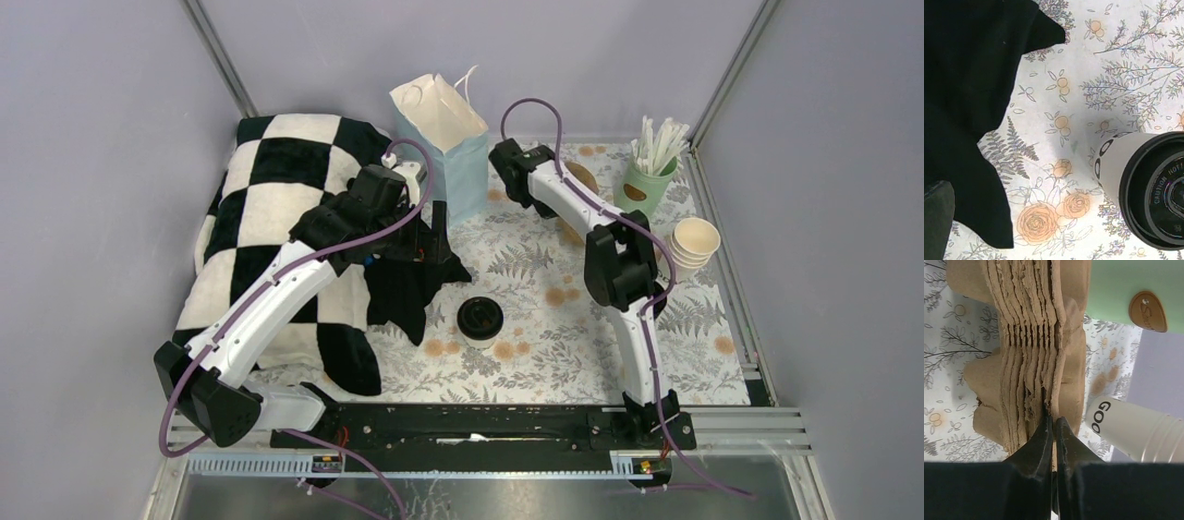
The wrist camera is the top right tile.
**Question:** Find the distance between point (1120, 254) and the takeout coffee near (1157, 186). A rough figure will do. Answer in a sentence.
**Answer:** The takeout coffee near (1157, 186) lies at a distance from point (1120, 254) of about 16 cm.

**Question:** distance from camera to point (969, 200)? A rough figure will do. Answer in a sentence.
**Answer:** The depth of point (969, 200) is 35 cm.

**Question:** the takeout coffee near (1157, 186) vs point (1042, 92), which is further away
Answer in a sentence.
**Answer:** In this photo, of the takeout coffee near (1157, 186) and point (1042, 92), the more distant one is point (1042, 92).

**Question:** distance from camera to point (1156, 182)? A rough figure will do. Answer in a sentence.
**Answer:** Seen from the camera, point (1156, 182) lies at a depth of 27 cm.

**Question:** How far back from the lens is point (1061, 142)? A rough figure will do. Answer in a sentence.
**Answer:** Point (1061, 142) appears at a camera distance of 38 cm.

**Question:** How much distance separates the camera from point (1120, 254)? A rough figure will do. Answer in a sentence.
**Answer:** Point (1120, 254) appears at a camera distance of 41 cm.

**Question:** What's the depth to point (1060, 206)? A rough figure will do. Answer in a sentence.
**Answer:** The picture puts point (1060, 206) at a depth of 39 cm.

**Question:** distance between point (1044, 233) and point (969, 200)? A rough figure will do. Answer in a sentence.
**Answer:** As the crow flies, point (1044, 233) to point (969, 200) is 8 cm.

